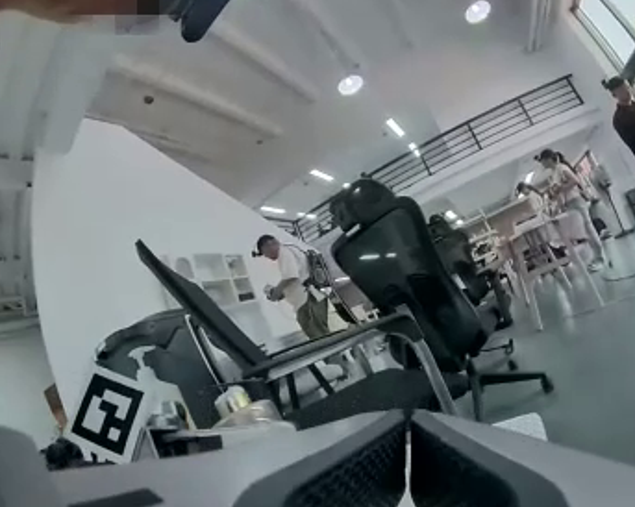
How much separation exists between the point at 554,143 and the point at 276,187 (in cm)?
696.0

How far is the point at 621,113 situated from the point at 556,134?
369.8cm

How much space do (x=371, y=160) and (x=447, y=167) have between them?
6.648ft

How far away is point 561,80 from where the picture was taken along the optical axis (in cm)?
396.9

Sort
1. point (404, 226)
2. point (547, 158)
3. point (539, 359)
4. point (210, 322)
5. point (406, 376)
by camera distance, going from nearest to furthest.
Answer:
point (210, 322) < point (406, 376) < point (404, 226) < point (539, 359) < point (547, 158)

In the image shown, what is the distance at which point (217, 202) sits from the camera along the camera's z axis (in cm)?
393.3

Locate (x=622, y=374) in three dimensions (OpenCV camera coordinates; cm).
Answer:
(115.5, 47.5, 60.0)

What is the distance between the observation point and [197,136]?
677.8 centimetres

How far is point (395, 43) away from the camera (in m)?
5.484

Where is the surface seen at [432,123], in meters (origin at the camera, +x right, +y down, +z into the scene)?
(2.458, -3.094, 5.837)

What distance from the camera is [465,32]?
4911mm

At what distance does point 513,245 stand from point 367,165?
5762 mm

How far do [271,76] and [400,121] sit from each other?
10.247 feet

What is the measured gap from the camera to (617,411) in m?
0.479

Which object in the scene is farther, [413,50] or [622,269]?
[413,50]

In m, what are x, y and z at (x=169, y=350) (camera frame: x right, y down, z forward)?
(-0.745, 0.449, 1.348)

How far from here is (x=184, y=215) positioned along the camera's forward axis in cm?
340.2

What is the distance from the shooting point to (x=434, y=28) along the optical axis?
500.7 centimetres

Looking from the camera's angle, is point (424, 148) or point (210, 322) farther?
point (424, 148)

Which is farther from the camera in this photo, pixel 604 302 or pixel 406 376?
pixel 604 302

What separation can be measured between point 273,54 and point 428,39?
3.409m

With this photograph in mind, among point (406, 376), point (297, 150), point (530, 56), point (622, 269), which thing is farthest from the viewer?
point (297, 150)

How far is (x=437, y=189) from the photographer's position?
223.63 inches
